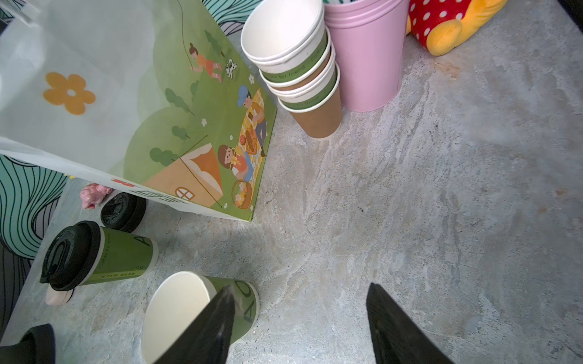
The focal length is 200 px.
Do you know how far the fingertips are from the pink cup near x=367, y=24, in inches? 10in, roughly.
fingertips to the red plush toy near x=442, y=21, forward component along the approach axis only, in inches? About 11in along the axis.
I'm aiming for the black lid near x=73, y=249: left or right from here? Looks like left.
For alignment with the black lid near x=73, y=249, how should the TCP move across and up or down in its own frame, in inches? Move the gripper 12in to the left and 5in down.
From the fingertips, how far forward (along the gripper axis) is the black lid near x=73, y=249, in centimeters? That'd be 15cm.
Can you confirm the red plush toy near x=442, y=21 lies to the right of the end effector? yep
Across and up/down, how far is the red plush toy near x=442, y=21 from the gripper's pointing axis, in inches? It's 8in to the right and 6in up.
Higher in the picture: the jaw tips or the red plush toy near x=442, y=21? In the picture, the red plush toy near x=442, y=21 appears higher than the jaw tips.
